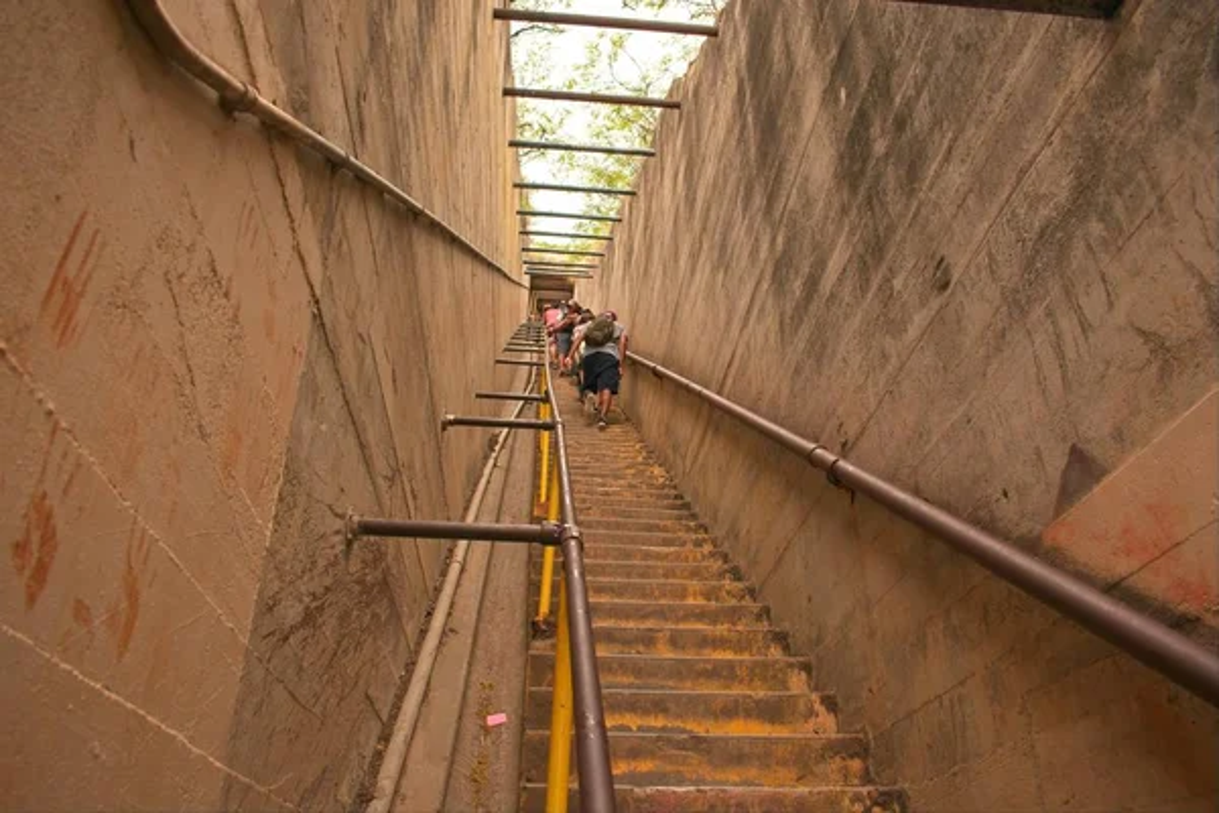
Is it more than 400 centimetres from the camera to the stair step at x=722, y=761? No.
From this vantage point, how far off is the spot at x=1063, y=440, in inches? Seen from the camera, the spot at x=1063, y=440 lies at a depth of 67.8 inches.
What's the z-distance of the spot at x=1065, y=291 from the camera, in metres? From where the picture was taken, the spot at x=1065, y=291 is about 1.737 metres away.
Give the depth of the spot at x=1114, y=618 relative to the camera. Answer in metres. The depth of the spot at x=1114, y=618 is 1.423 metres.
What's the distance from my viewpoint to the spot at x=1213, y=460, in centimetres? The range from the camera to the spot at x=1213, y=460 is 141.2 centimetres.
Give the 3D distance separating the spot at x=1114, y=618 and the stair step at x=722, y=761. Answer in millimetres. A string stretched from the spot at x=1114, y=618 to the stair step at x=722, y=761 would measure 1328 millimetres.
